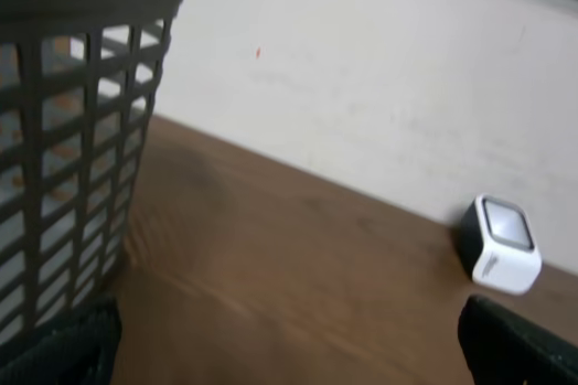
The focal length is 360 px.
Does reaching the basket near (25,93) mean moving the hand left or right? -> Left
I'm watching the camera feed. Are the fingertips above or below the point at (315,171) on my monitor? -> Below
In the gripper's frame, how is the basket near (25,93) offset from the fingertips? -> Left 3.5 in; up 1.9 in; forward 2.1 in
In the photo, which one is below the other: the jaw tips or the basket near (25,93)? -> The jaw tips
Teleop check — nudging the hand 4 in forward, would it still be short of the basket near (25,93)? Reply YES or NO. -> NO
